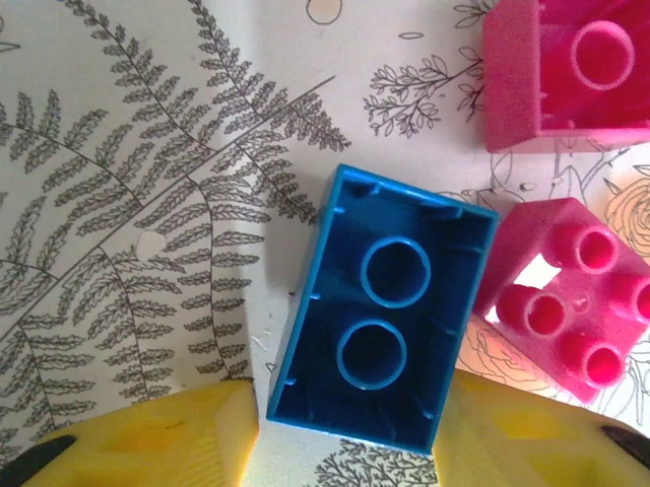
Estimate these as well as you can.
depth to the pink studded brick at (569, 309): 81 mm.
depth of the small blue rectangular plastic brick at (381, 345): 82 mm.
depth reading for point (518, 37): 78 mm.
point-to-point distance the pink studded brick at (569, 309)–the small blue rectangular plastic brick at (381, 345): 39 mm.
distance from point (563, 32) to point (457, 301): 66 mm.
